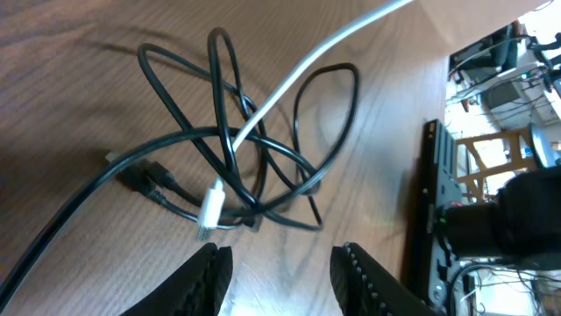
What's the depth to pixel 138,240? 17.5 centimetres
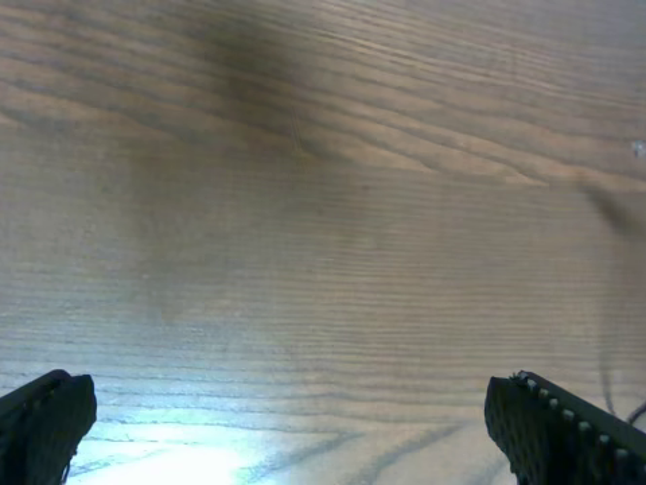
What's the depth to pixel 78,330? 23.6 centimetres
